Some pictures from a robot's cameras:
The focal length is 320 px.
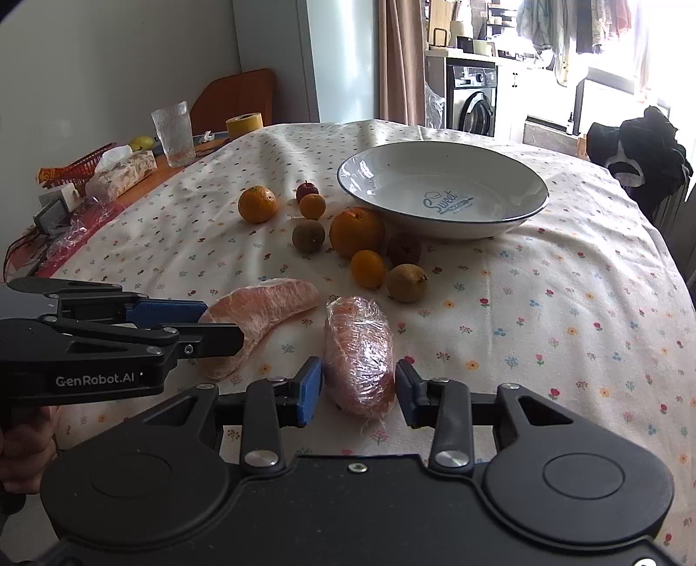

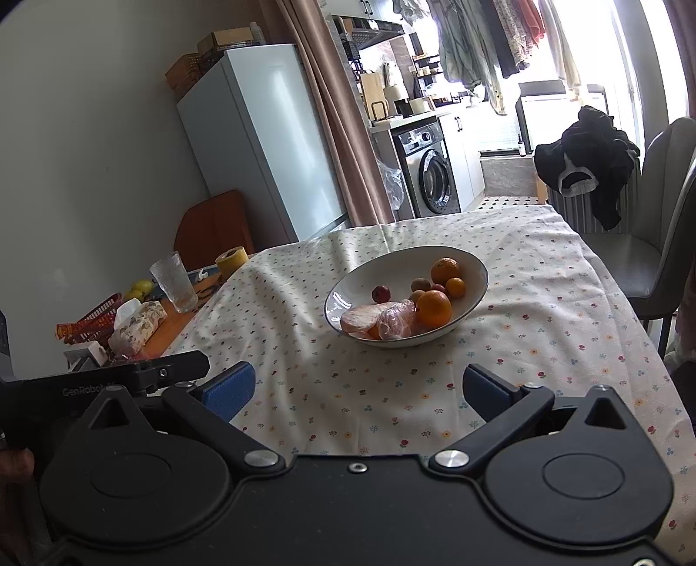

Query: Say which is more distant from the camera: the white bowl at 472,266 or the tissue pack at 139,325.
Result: The tissue pack
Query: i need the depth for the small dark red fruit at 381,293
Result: Roughly 43.0 cm
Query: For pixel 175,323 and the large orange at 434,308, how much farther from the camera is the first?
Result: Roughly 28.9 cm
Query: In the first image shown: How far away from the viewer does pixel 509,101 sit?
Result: Roughly 192.3 cm
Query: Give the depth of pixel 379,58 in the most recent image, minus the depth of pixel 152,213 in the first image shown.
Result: 200.1 cm
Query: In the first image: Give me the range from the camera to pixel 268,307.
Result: Roughly 20.0 cm
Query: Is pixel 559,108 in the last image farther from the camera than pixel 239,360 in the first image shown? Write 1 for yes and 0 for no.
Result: 1
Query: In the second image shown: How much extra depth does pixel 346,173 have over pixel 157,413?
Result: Roughly 134.2 cm
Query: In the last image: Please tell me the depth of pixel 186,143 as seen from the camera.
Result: Roughly 133.2 cm
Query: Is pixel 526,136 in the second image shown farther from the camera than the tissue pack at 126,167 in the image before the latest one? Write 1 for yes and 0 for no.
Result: 1
